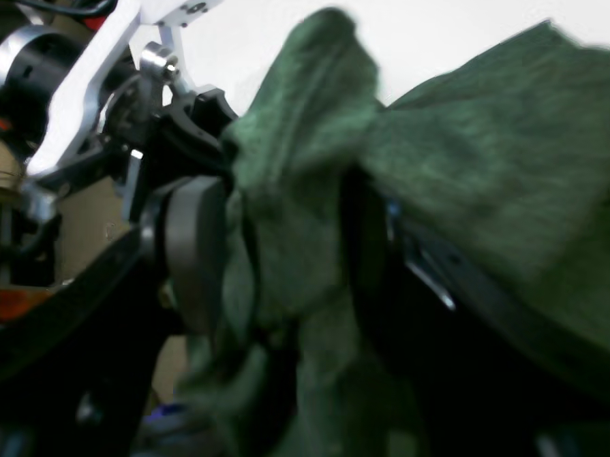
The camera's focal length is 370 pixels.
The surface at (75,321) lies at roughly 62 mm from the camera.
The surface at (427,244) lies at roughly 78 mm from the camera.
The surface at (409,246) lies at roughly 80 mm from the camera.
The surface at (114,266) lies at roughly 75 mm from the camera.
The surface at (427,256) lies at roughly 75 mm from the camera.
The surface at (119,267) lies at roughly 75 mm from the camera.
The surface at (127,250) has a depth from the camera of 81 mm.
